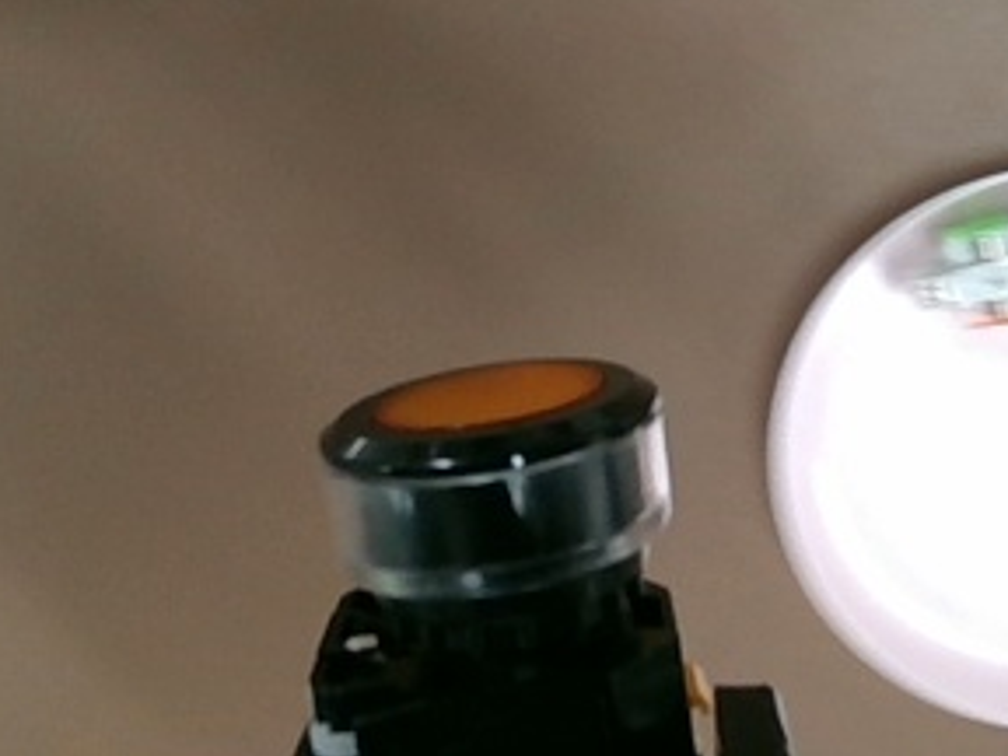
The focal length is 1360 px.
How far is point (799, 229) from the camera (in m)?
0.44
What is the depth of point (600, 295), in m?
0.45
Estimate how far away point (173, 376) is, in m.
0.47
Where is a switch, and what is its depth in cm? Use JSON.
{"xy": [498, 470], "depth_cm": 12.6}
